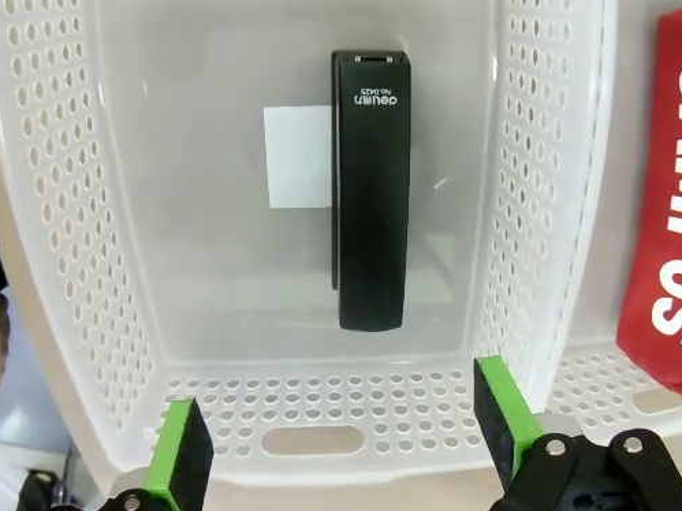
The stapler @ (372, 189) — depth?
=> Roughly 7.6 inches
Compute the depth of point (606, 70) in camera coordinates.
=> Roughly 5.7 inches
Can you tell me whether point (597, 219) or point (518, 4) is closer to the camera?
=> Point (518, 4)
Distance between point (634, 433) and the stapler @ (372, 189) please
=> Roughly 5.2 inches
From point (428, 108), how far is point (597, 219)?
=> Roughly 4.6 inches
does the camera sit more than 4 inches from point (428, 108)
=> Yep
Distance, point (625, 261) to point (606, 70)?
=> Roughly 6.2 inches
